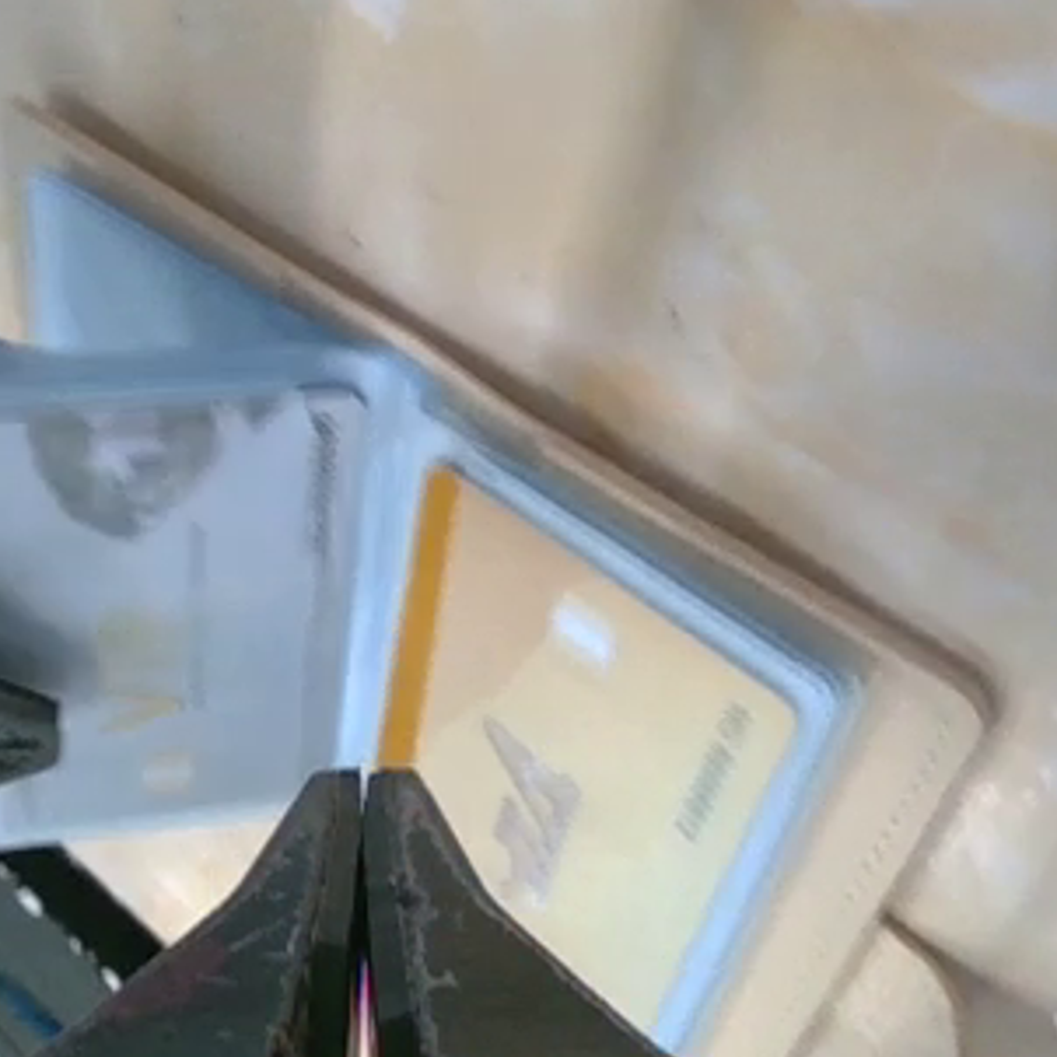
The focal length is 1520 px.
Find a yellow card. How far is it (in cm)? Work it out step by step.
Location: (586, 733)
Edges: (399, 643), (727, 870)
Size in pixels = √((727 − 399)² + (870 − 643)²) = 399 px
Real size ≈ 5.3 cm
Distance = focal length × real size ÷ size in pixels = 1520 × 5.3 ÷ 399 = 20.2 cm
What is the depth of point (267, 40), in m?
0.18
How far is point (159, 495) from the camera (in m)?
0.20
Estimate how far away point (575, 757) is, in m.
0.19
